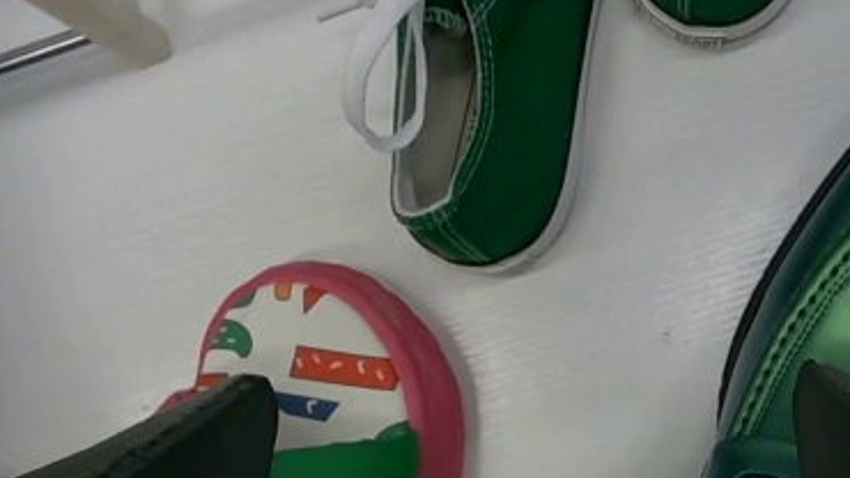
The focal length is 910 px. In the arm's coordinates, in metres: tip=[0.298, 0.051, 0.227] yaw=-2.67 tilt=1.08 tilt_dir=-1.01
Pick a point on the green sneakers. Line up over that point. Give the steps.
Green sneakers: at (501, 14)
Going straight down, the gripper lands at: (635, 428)
Offset right in the picture ≈ -0.038 m
Offset up in the picture ≈ 0.143 m
Picture right, in the arm's axes = (cos(yaw), sin(yaw)) = (cos(-2.67), sin(-2.67)) = (-0.891, -0.454)
Picture up, in the arm's axes = (-sin(yaw), cos(yaw)) = (0.454, -0.891)
Move = offset right × picture right + offset up × picture up = -0.038 × (-0.891, -0.454) + 0.143 × (0.454, -0.891) = (0.099, -0.110) m
Target = tip + move = (0.298, 0.051) + (0.099, -0.110) = (0.397, -0.059) m
Distance to move = √(0.099² + (-0.110)²) = 0.148 m
Lined up before the move (within 0.02 m)? 0.148 ≥ 0.02, so no
